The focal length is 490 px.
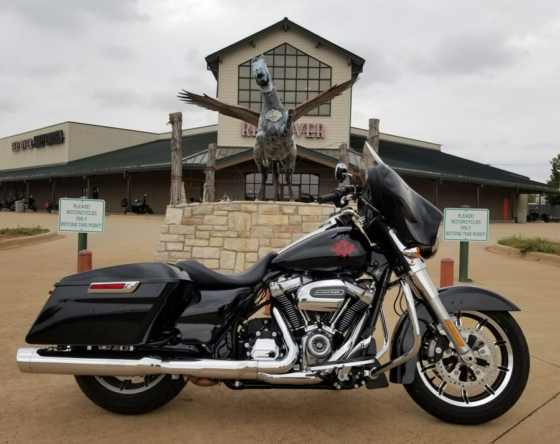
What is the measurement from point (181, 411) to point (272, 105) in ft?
20.0

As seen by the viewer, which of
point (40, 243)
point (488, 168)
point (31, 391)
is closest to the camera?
point (31, 391)

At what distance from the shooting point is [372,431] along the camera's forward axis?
9.08ft

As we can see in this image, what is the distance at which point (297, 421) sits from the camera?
290 cm

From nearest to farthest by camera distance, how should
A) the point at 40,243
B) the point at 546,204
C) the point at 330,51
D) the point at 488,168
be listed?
the point at 40,243 < the point at 330,51 < the point at 488,168 < the point at 546,204

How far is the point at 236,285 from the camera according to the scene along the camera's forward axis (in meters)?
2.77

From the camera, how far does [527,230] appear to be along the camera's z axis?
2155 centimetres

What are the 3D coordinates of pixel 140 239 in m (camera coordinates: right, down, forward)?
(-3.82, 0.49, 13.39)

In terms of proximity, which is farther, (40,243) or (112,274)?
(40,243)

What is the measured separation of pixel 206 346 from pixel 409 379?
1.15 meters

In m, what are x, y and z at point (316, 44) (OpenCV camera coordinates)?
(1.86, -9.09, 24.95)

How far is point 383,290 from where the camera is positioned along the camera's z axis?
2758 millimetres

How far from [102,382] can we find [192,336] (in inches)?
26.0

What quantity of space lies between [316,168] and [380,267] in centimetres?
2315

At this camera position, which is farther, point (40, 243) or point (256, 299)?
point (40, 243)

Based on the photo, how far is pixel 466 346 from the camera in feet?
9.06

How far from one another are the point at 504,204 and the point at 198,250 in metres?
29.1

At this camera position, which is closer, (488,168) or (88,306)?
(88,306)

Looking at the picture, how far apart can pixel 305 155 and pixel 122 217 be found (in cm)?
985

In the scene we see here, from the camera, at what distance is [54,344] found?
2.76m

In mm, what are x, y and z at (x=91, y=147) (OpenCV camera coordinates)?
(-15361, -6048, 39688)

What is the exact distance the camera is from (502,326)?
111 inches

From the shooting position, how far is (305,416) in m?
2.98
